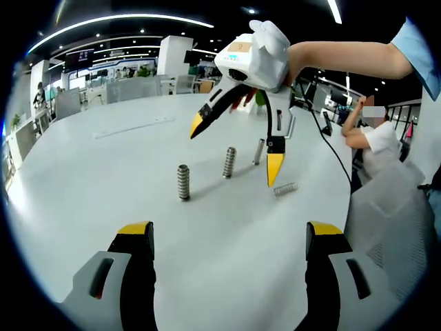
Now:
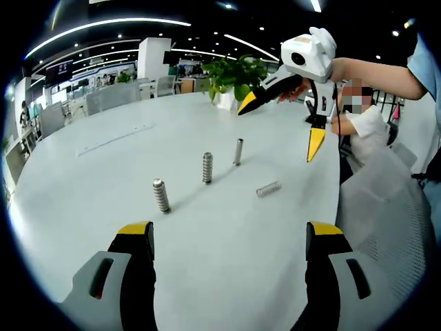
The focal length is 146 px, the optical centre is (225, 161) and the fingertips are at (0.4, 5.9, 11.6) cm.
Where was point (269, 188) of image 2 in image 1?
[286, 188]
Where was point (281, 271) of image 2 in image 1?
[283, 270]
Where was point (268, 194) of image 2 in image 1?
[285, 194]
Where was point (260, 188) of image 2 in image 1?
[278, 187]
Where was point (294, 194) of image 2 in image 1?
[309, 196]
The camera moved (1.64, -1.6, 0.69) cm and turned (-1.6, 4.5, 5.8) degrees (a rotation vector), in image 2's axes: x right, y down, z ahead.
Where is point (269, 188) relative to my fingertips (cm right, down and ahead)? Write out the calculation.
In image 1: (286, 188)
Lens distortion: small
Without the rotation = (286, 188) rotated by (1.6, -4.5, -5.8) degrees = (275, 178)
Parallax in y = 178 - 188 = -10 px
Pixels from centre = 178 - 161 = 17 px
Depth = (focal length * move down - pixels from centre * move ahead) / parallax = (146 * (-1.6) - 17 * 0.69) / (-10) = (-233.6 - 11.73) / (-10) = -245.33 / (-10) = 24.5 cm
Right of the camera ~ 7.6 cm
Down from the camera ~ 4.8 cm
From the fingertips = (right, down, depth) - fingertips = (7.6, 4.8, 24.5) - (0.4, 5.9, 11.6) = (7.2, -1.1, 12.9) cm
Between the fingers? no
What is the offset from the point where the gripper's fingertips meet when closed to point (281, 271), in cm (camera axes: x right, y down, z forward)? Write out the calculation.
In image 1: (283, 270)
Lens distortion: too large to triangulate
Depth by eye ~ 12.9 cm
Right of the camera ~ 6.7 cm
Down from the camera ~ 13.2 cm
From the fingertips = (right, down, depth) - fingertips = (6.7, 13.2, 12.9) - (0.4, 5.9, 11.6) = (6.3, 7.3, 1.3) cm
Between the fingers? no
